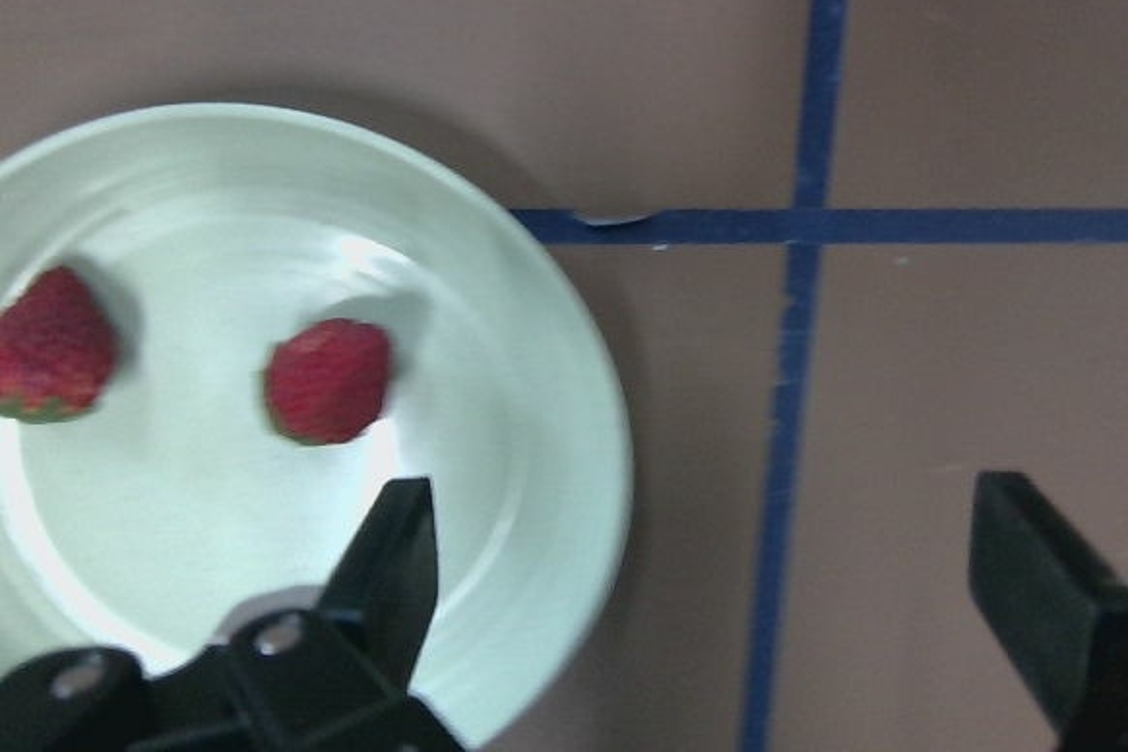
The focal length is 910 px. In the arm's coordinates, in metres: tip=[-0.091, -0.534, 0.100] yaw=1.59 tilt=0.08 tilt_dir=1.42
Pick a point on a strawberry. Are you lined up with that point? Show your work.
Strawberry: pixel (59, 340)
Where the gripper would land: (659, 346)
Error right in the picture ≈ -0.149 m
Error up in the picture ≈ 0.014 m
Picture right, in the arm's axes = (cos(yaw), sin(yaw)) = (cos(1.59), sin(1.59)) = (-0.019, 1.000)
Picture up, in the arm's axes = (-sin(yaw), cos(yaw)) = (-1.000, -0.019)
Move = error right × picture right + error up × picture up = -0.149 × (-0.019, 1.000) + 0.014 × (-1.000, -0.019) = (-0.011, -0.149) m
Goal = tip + move = (-0.091, -0.534) + (-0.011, -0.149) = (-0.102, -0.683) m
Length of the move = √((-0.011)² + (-0.149)²) = 0.149 m
Lined up (within 0.02 m)? 0.149 ≥ 0.02, so no
